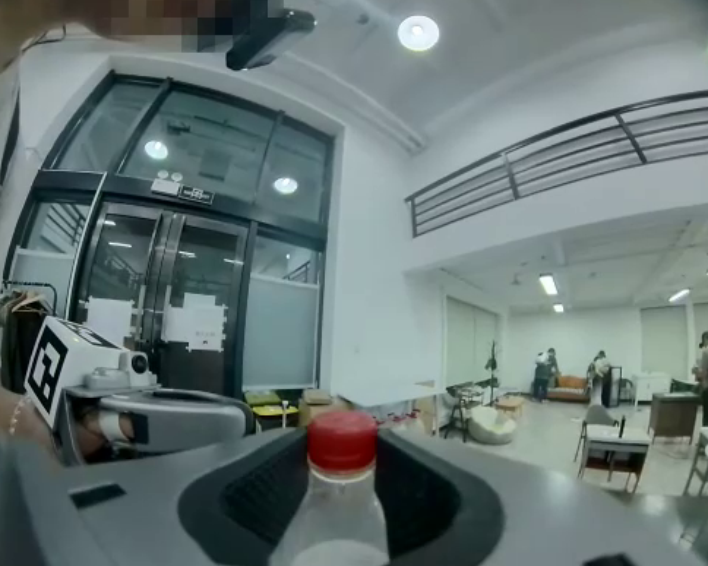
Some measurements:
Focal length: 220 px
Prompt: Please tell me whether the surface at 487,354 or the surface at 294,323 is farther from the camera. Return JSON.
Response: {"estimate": "surface at 487,354"}

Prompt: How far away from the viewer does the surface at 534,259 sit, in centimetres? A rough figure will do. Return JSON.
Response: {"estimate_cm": 298}

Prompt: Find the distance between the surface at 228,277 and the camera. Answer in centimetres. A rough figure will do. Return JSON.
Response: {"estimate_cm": 211}

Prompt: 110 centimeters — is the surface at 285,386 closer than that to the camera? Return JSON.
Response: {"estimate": false}

